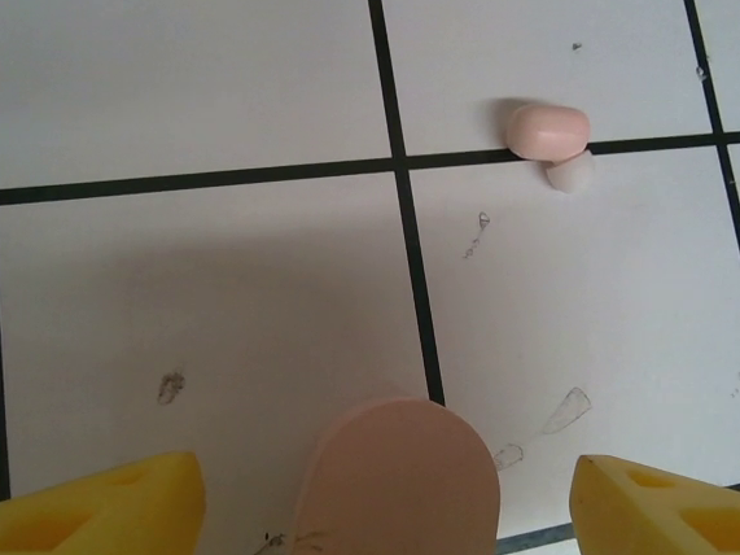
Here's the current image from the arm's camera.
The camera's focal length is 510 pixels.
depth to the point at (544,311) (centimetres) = 14
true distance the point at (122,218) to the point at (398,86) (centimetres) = 8
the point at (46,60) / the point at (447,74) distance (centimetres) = 10
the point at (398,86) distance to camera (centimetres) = 14
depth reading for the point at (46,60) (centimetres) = 13
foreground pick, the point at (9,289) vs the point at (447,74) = point at (9,289)
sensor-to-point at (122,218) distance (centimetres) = 12
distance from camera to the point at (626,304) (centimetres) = 14
